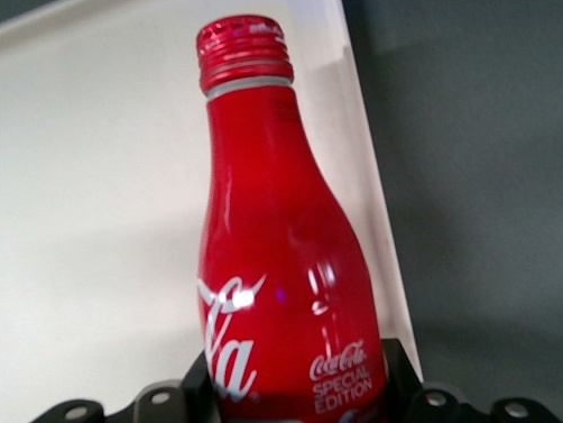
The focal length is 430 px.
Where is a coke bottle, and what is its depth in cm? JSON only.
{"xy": [284, 274], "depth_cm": 10.6}
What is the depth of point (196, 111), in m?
0.199
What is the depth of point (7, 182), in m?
0.232
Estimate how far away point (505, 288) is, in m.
0.177
